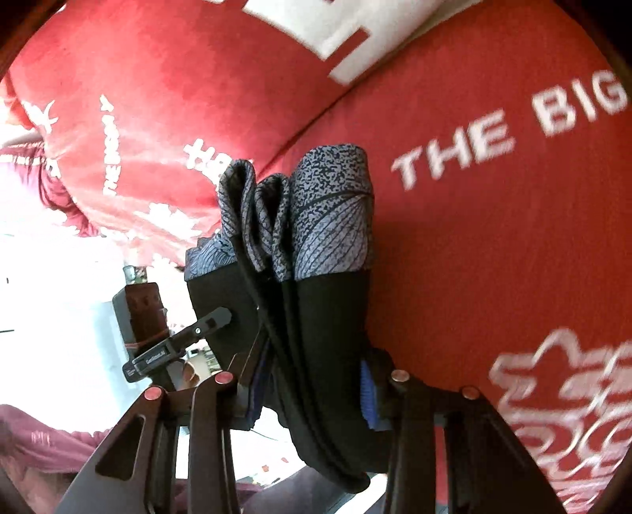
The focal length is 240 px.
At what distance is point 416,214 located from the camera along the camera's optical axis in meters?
0.158

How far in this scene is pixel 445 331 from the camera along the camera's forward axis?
14.4 cm

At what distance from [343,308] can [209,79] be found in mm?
240

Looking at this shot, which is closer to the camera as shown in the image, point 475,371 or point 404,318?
point 475,371

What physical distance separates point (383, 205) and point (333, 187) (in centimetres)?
10.4

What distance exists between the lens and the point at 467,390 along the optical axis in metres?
0.066

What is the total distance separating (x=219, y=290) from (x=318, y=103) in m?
0.203

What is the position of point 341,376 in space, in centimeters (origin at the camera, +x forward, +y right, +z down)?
(10.0, 1.4, 4.8)

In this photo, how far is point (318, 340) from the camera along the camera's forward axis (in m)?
0.100

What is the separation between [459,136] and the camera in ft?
0.381

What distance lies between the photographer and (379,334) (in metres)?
0.197

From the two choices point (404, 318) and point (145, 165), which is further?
point (145, 165)

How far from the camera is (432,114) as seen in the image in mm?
130

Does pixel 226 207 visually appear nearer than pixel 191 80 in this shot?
Yes

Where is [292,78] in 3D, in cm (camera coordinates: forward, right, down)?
(16.6, -1.5, -16.7)

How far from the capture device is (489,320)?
0.373ft

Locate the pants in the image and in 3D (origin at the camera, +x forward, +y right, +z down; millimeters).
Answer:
(324, 316), at (99, 6, 20)

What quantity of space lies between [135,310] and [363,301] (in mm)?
246

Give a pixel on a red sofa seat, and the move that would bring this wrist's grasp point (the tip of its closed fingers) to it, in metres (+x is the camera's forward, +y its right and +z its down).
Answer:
(494,257), offset (-0.019, 0.104, -0.043)
